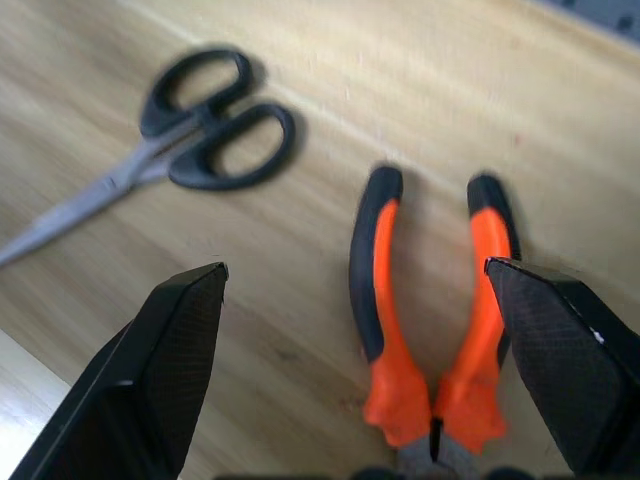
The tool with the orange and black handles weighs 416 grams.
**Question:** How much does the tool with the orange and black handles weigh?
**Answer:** 416 grams

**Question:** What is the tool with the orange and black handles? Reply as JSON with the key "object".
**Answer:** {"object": "pliers"}

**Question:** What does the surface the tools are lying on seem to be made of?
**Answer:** It seems to be made of wood, or something with a wood-grain finish.

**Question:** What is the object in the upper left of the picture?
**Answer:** A pair of scissors

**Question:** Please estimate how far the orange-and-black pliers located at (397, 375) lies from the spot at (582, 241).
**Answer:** 0.094 m

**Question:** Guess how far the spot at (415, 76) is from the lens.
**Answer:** 0.175 m

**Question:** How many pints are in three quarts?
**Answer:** 6 pints

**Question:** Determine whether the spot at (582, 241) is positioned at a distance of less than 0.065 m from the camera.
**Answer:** No

